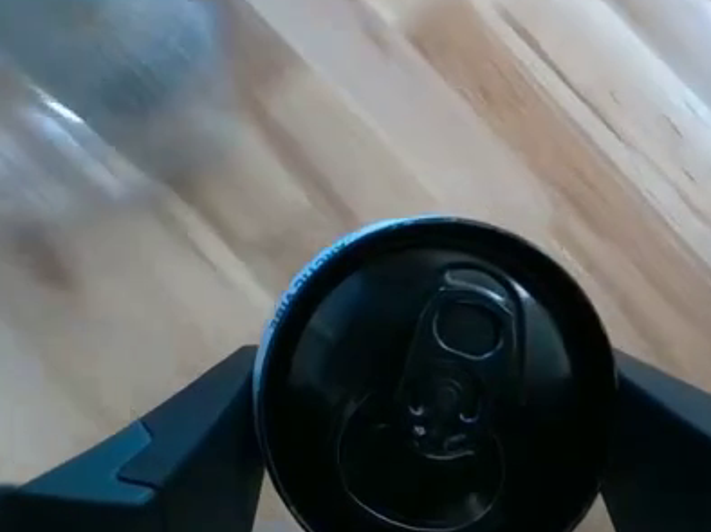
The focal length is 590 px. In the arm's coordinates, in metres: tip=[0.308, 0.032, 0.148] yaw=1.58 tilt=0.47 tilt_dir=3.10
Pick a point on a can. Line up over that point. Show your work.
Can: at (433, 401)
Going straight down, the gripper lands at: (428, 368)
Error right in the image ≈ -0.002 m
Error up in the image ≈ -0.004 m
Image right, in the arm's axes = (cos(yaw), sin(yaw)) = (cos(1.58), sin(1.58)) = (-0.009, 1.000)
Image up, in the arm's axes = (-sin(yaw), cos(yaw)) = (-1.000, -0.009)
Move = error right · image right + error up · image up = -0.002 · (-0.009, 1.000) + (-0.004) · (-1.000, -0.009) = (0.004, -0.002) m
Goal = tip + move = (0.308, 0.032) + (0.004, -0.002) = (0.312, 0.030) m
Length of the move = √(0.004² + (-0.002)²) = 0.004 m
Lined up before moving (within 0.02 m)? 0.004 < 0.02, so yes
